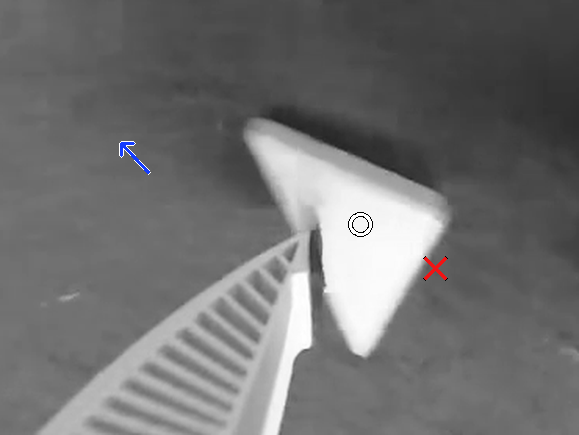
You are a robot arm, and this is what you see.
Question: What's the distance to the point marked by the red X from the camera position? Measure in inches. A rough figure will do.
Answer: ~5 inches

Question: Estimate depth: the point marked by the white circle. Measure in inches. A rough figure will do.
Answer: ~5 inches

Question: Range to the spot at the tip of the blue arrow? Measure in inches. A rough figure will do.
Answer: ~5 inches

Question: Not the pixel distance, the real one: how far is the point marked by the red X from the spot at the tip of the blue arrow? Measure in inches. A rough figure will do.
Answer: ~2 inches

